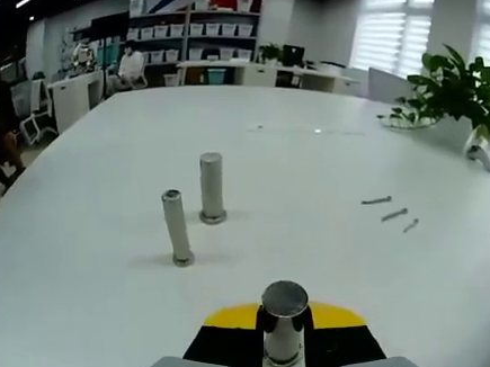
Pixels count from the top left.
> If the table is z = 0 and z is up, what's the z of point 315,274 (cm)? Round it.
0
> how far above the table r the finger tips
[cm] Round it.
4
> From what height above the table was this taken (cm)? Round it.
15
